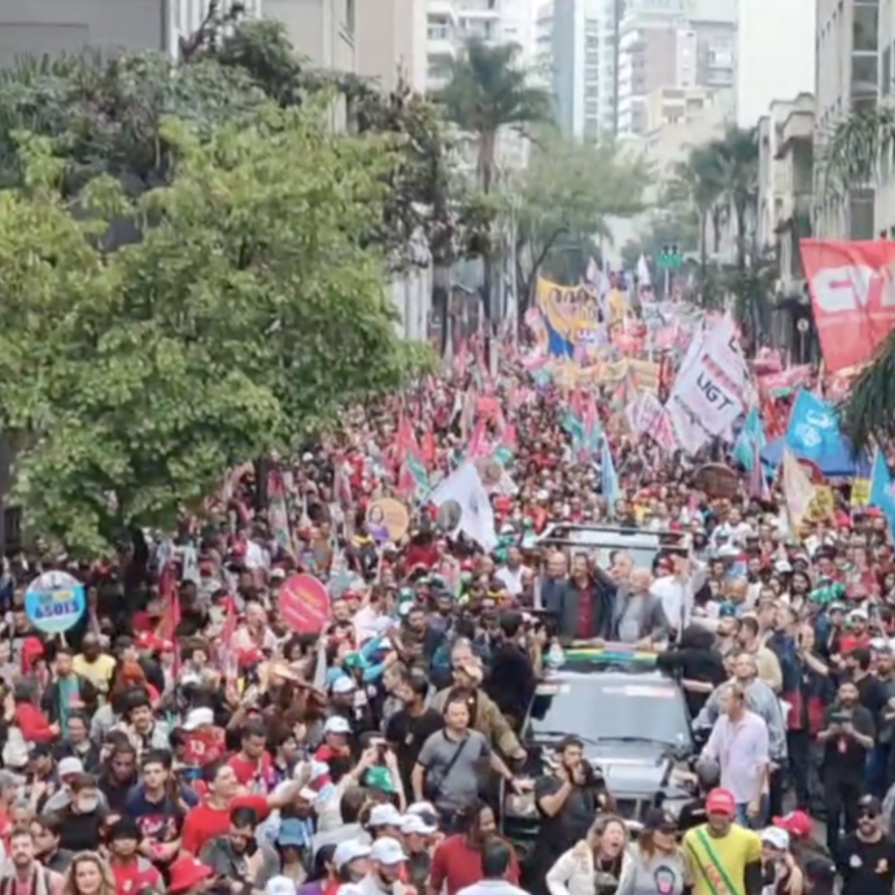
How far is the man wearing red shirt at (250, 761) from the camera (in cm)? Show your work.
Edges: (247, 724), (262, 792)
Physical span ≈ 33.9 cm
Apparent span = √((262 − 247)² + (792 − 724)²) = 70 px
Focal length ≈ 2920 px
Distance from the camera = focal length × physical span ÷ apparent span = 2920 × 33.9 ÷ 70 = 1414.1 cm
